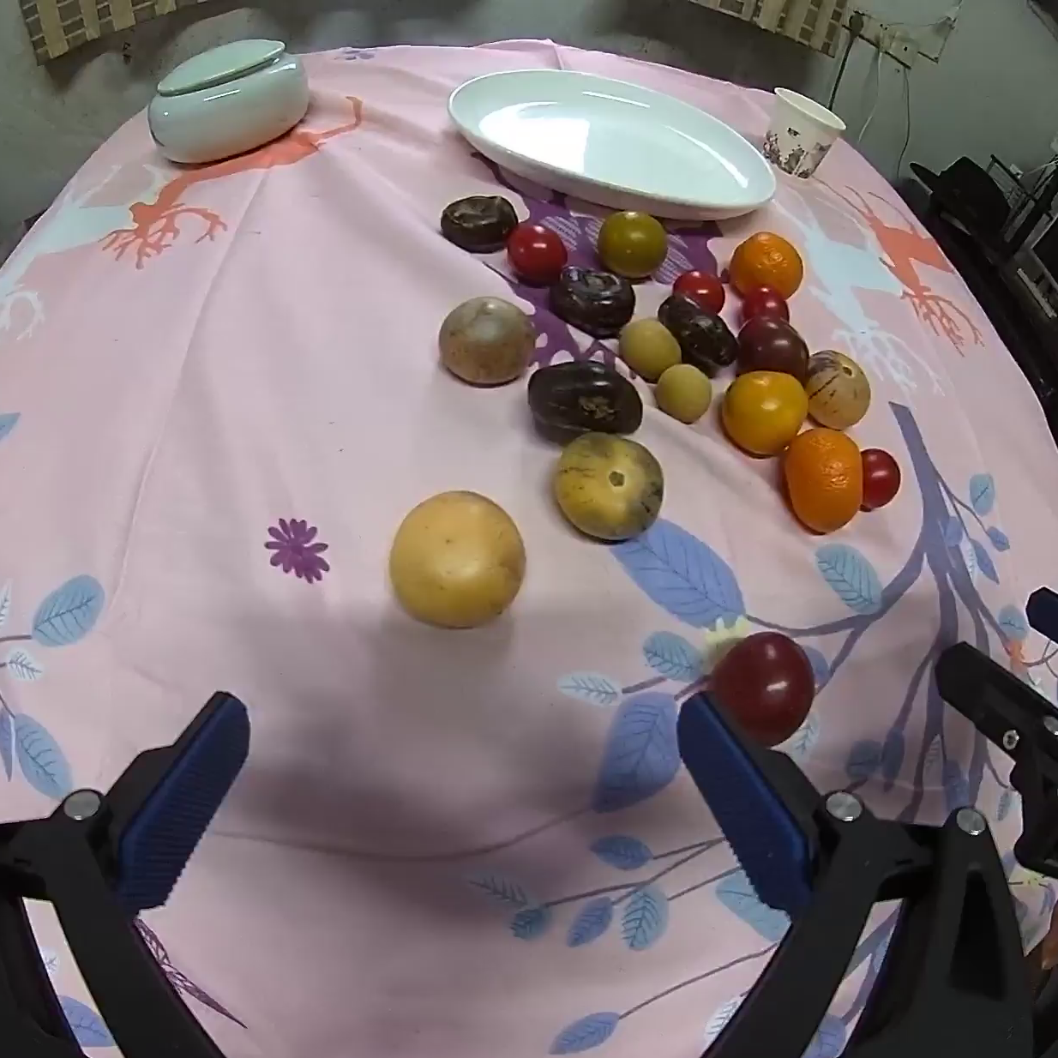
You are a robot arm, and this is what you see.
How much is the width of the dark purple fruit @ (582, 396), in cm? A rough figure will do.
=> 3 centimetres
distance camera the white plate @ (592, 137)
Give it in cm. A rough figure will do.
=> 32 centimetres
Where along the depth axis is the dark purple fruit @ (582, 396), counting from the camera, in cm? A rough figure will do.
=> 18 centimetres
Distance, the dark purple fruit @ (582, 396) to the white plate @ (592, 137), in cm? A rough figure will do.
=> 31 centimetres
